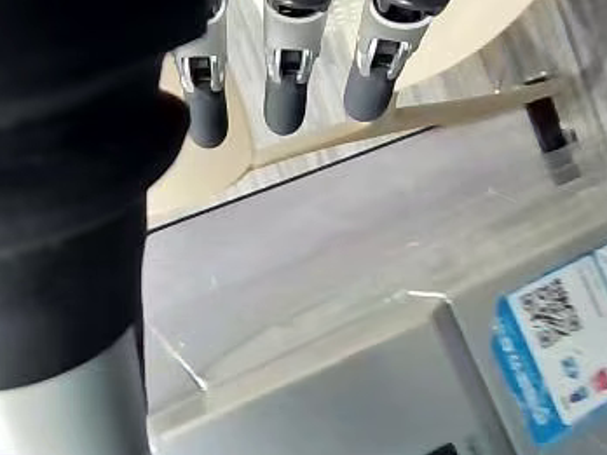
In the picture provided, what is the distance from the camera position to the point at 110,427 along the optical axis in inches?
2.67

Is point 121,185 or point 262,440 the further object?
point 262,440

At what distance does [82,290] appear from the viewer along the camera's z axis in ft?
0.19

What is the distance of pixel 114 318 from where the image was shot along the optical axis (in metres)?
0.06

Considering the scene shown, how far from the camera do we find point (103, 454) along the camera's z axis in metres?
0.07

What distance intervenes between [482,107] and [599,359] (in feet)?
2.13

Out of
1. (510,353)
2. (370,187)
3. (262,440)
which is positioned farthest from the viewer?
(370,187)

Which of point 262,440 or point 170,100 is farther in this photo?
point 262,440

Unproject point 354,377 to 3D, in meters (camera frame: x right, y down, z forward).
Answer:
(0.020, 0.058, 0.213)

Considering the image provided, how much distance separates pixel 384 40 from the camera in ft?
0.50

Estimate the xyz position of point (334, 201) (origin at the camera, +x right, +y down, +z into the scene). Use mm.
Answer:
(45, -40, 793)

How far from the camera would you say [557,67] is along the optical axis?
2.803 ft

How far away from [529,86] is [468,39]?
52.6cm

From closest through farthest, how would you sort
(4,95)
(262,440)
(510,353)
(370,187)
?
1. (4,95)
2. (262,440)
3. (510,353)
4. (370,187)

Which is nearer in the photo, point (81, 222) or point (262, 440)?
point (81, 222)

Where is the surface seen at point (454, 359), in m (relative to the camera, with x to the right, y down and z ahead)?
(0.062, 0.054, 0.227)

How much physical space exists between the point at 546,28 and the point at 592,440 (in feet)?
2.53

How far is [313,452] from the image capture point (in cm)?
20.4

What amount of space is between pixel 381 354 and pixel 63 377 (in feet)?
0.56

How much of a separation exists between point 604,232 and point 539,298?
52 millimetres

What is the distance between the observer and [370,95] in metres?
0.18

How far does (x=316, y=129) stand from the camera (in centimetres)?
66.7

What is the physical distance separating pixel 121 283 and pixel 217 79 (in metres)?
0.11
